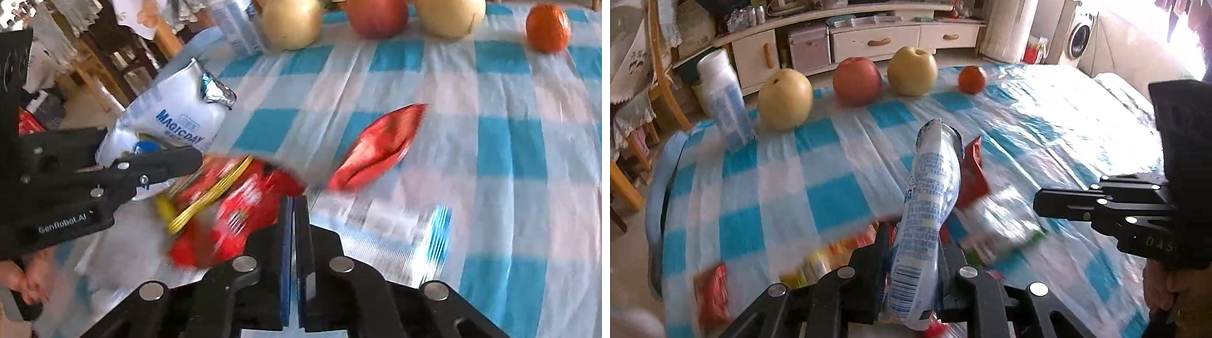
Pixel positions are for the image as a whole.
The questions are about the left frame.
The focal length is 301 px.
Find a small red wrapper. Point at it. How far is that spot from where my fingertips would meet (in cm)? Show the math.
Where the fingertips would meet: at (300, 212), depth ≈ 12.9 cm
Small red wrapper: at (378, 148), depth ≈ 20.6 cm
Ahead = object depth − fingertip depth = 20.6 − 12.9 = 7.7 cm
Right of the fingertips ≈ 5.6 cm
Down from the fingertips ≈ -2.3 cm
Distance = √(ahead² + right² + down²) = √(7.7² + 5.6² + (-2.3)²) = 9.8 cm
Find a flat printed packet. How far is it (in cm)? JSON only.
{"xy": [389, 221], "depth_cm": 15.7}
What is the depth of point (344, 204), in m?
0.173
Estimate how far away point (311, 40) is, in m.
0.365
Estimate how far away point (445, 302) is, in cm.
6.1
